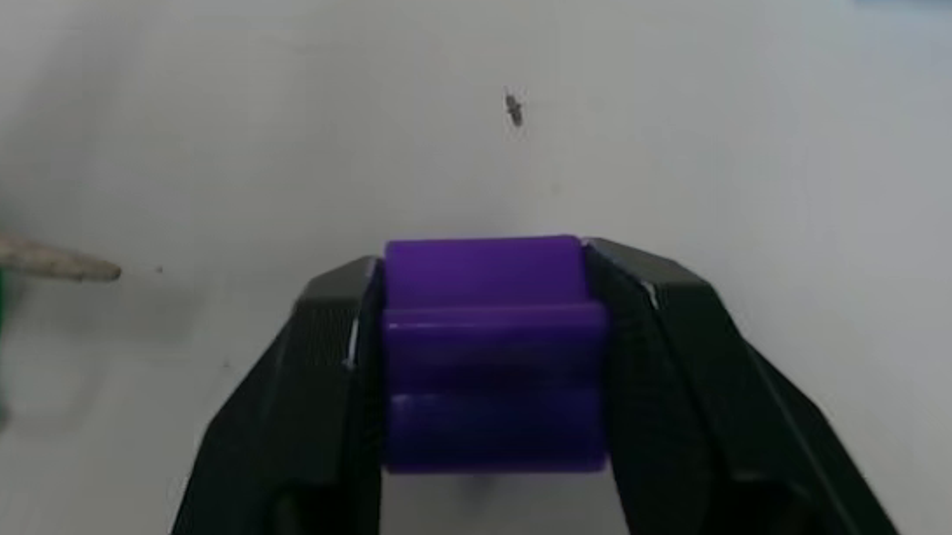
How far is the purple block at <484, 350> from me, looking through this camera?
81 mm.
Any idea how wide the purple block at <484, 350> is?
26 mm.
